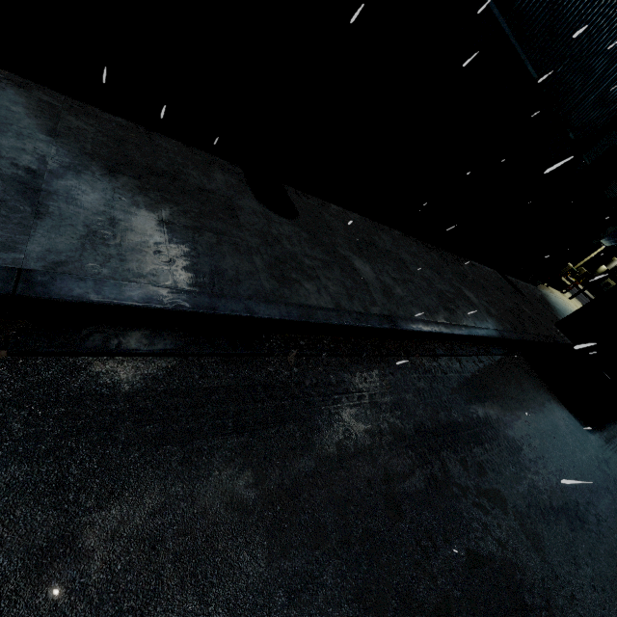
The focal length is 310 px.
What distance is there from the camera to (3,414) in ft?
7.23

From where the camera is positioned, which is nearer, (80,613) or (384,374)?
(80,613)

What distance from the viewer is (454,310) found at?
798 cm

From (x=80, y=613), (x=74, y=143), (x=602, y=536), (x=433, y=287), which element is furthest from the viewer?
(x=433, y=287)

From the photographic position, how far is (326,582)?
2.57 metres

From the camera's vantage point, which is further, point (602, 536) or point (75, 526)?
point (602, 536)

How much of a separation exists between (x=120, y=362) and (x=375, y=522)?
2988 mm

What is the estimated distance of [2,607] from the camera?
5.50ft

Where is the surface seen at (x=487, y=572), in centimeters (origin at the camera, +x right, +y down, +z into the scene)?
(203, 299, 349)

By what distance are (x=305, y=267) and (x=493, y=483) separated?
4.41 m

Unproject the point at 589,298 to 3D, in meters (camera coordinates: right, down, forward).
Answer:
(34.62, -1.25, 38.00)

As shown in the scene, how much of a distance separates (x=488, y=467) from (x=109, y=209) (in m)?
6.46

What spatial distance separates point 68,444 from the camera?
7.49 ft

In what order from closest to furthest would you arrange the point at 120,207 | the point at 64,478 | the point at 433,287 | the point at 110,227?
1. the point at 64,478
2. the point at 110,227
3. the point at 120,207
4. the point at 433,287

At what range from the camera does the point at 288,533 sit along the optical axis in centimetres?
267

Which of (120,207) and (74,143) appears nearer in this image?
(120,207)

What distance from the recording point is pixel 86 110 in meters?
4.97

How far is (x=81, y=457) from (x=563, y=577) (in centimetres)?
589

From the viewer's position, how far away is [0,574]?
175 centimetres

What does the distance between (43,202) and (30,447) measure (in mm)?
2546

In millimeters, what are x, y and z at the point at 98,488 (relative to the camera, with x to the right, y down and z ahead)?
(-1503, 1289, 2211)

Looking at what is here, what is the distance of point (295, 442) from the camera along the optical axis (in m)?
3.29

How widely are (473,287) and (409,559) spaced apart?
9436mm
